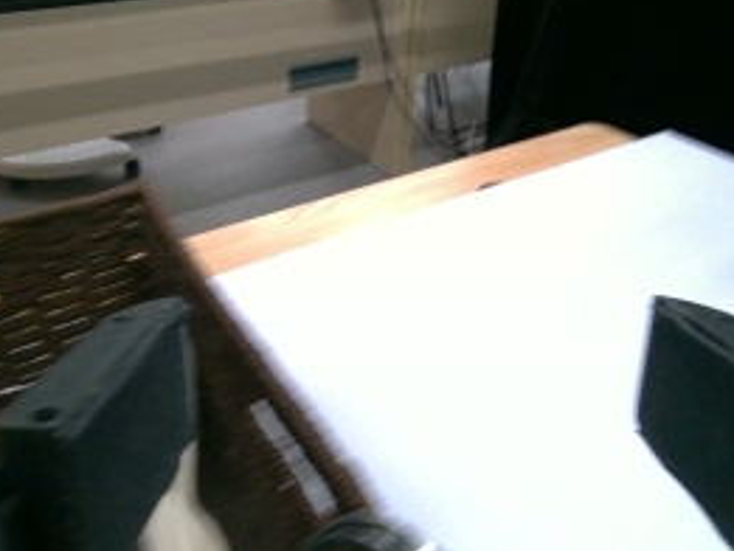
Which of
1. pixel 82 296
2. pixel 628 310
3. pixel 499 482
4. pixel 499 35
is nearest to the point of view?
pixel 499 482

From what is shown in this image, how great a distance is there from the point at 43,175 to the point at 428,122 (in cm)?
117.2

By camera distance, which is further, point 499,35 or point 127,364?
point 499,35

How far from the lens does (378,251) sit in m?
0.513

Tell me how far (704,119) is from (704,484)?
1313 mm

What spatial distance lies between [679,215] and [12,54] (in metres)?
1.267

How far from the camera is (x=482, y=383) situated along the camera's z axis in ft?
1.281

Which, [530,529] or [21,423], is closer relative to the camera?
[21,423]

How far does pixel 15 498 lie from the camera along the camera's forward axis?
64 millimetres

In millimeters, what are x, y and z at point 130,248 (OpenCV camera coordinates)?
(-139, -16, 357)

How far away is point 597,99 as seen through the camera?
1441 millimetres

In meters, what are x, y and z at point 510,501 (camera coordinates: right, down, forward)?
(0.076, 0.120, 0.320)

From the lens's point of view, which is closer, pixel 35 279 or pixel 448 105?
pixel 35 279

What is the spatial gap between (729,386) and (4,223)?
0.334 m

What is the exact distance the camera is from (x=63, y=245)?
1.098 ft

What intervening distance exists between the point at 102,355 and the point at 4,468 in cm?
1.9

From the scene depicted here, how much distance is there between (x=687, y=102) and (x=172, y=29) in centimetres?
109.5

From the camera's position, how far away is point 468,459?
0.342m

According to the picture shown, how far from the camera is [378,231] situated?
1.764 ft

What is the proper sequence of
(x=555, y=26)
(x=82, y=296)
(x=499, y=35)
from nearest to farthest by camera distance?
1. (x=82, y=296)
2. (x=555, y=26)
3. (x=499, y=35)

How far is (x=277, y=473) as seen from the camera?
9.91 inches

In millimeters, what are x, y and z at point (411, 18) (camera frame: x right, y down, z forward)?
(118, -682, 1645)

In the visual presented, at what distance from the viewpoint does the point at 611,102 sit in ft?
4.605
